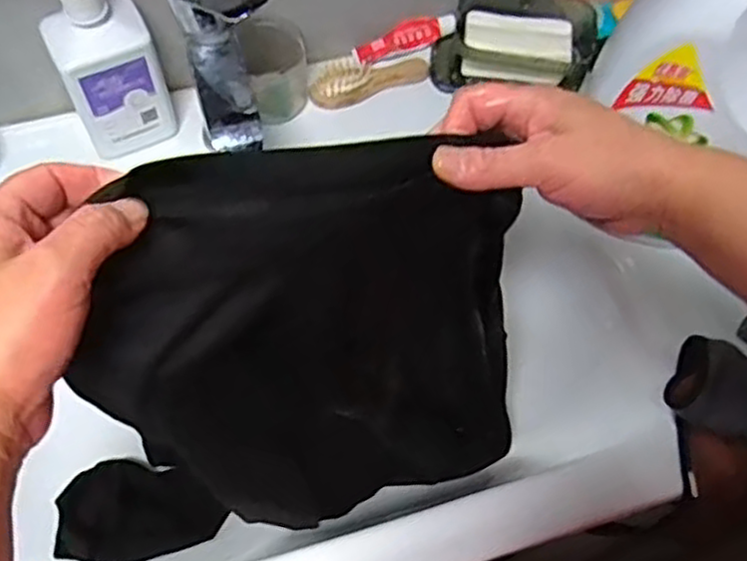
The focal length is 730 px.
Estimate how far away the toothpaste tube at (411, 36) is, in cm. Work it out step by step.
Opposite edges: (353, 54), (456, 21)
Real size ≈ 10.9 cm
Size in pixels = √((456 − 353)² + (54 − 21)²) = 108 px
Depth = focal length × real size / size in pixels = 730 × 10.9 / 108 = 73.7 cm
